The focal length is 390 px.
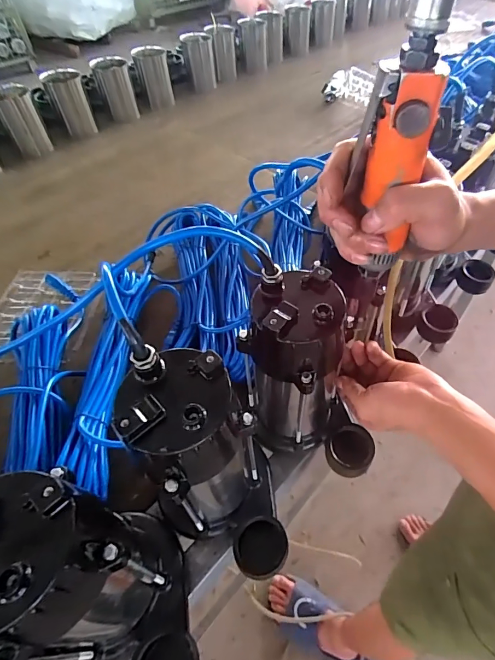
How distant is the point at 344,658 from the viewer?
98.1 cm

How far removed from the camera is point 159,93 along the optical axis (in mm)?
1106

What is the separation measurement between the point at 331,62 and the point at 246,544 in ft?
5.079

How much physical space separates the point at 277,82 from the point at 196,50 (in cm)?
26.6

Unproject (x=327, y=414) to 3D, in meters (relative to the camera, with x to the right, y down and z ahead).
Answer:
(0.105, 0.104, 0.488)

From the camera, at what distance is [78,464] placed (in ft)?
1.502

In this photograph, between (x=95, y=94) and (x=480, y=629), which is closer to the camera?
(x=480, y=629)

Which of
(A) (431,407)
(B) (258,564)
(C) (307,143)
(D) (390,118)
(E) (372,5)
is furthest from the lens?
(E) (372,5)

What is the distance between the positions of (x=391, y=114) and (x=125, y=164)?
838mm

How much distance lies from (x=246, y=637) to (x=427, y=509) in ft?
2.056

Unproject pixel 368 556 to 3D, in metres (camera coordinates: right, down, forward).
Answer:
(0.355, 0.638, 1.123)

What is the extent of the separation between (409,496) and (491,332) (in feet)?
2.483

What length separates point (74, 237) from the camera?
77.7 cm

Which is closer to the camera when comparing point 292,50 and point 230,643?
point 230,643

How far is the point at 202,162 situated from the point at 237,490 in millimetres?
737

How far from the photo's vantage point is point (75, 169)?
90.1 cm

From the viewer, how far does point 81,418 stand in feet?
1.586

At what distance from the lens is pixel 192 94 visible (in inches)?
45.48

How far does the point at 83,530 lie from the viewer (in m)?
0.306

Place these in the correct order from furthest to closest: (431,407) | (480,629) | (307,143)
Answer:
(307,143), (480,629), (431,407)

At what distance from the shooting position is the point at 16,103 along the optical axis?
90.5 centimetres

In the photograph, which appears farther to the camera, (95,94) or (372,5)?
(372,5)

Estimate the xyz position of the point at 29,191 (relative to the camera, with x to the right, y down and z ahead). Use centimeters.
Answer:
(-46.7, -30.9, 88.7)
